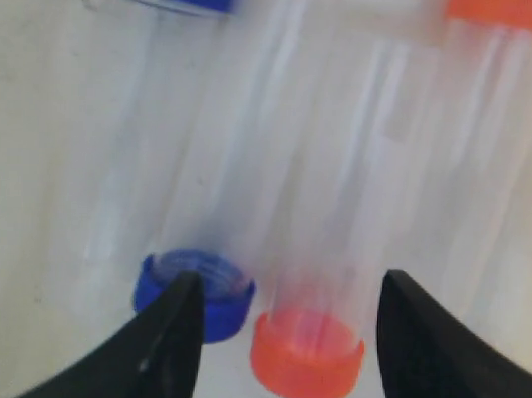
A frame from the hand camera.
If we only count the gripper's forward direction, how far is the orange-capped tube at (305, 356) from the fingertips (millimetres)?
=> 18
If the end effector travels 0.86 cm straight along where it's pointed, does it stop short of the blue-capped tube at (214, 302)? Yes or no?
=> Yes.
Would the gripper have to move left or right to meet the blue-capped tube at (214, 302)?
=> left
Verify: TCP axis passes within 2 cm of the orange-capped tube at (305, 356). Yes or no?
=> No.
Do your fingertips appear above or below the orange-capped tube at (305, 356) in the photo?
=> Above.
